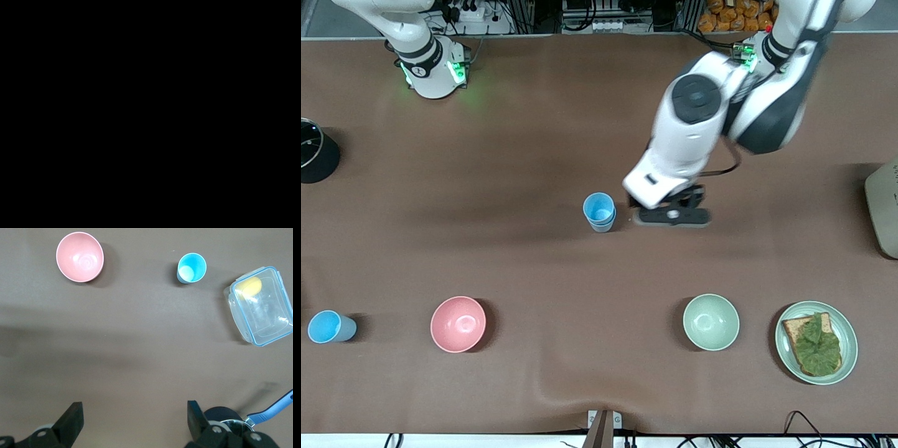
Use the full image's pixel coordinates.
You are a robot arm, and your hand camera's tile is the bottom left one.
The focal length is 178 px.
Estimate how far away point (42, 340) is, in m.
0.577
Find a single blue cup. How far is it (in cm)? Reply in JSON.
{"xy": [191, 268], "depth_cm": 53.9}
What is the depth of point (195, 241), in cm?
53.6
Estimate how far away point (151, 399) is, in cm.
60.4
